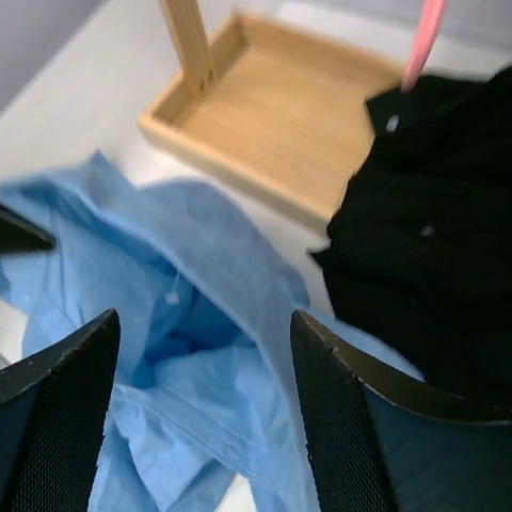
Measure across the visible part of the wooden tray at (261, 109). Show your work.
Real size: about 28.3 cm
Opposite edges: (176, 76), (368, 151)
Apparent size = sqrt((368 - 176)^2 + (151 - 76)^2) = 206 px
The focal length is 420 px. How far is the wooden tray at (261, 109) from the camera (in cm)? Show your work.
Distance from the camera = focal length * real size / apparent size = 420 * 28.3 / 206 = 57.7 cm
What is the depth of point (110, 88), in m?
0.688
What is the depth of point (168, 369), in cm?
37.5
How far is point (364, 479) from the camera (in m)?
0.078
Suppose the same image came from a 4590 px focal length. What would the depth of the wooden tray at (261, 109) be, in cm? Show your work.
Distance from the camera = focal length * real size / apparent size = 4590 * 28.3 / 206 = 630.6 cm
